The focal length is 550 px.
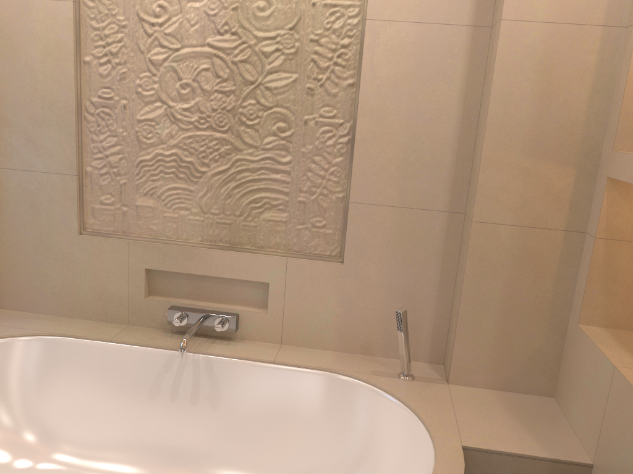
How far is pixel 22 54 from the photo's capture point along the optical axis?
2.07 metres

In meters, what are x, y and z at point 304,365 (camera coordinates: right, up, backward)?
(-0.04, -0.48, -2.03)

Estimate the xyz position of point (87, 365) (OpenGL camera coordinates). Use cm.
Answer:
(-88, -49, -211)

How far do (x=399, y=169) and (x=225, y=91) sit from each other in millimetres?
699

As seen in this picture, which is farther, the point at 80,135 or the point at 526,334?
the point at 80,135

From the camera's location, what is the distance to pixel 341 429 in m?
1.97

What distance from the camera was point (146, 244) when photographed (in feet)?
7.12

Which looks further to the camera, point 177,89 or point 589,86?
point 177,89

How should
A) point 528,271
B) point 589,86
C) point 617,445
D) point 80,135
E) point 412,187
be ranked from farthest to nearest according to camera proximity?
1. point 80,135
2. point 412,187
3. point 528,271
4. point 589,86
5. point 617,445

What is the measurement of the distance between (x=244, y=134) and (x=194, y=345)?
83 cm

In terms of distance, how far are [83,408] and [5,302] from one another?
613 millimetres

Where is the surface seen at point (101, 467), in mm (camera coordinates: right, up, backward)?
(-784, -843, -2001)

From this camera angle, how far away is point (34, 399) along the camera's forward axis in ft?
6.85

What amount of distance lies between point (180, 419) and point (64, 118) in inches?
48.2

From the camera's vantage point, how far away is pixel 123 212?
2.18 metres

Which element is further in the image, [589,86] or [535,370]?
[535,370]

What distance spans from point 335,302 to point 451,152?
0.71 meters

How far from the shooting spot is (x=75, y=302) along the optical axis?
2266mm

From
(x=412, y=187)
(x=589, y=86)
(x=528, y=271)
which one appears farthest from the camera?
(x=412, y=187)

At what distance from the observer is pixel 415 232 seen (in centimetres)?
202

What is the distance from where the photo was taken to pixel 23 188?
7.17 feet

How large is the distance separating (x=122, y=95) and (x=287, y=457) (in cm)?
148

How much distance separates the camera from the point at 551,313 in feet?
6.15
